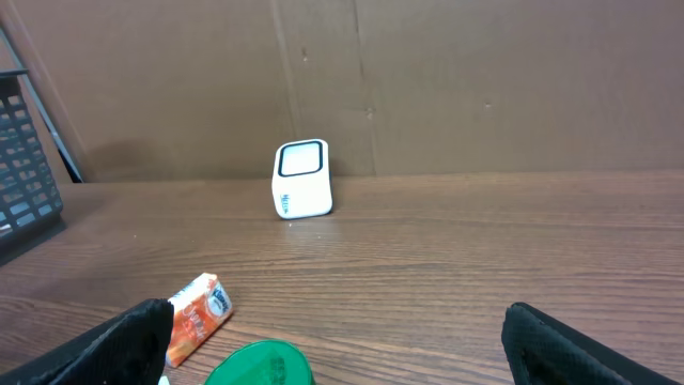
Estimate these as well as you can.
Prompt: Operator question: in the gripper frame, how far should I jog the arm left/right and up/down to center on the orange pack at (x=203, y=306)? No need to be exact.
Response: Left by 13 cm and down by 17 cm

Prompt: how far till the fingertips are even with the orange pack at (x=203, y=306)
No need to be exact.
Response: Around 19 cm

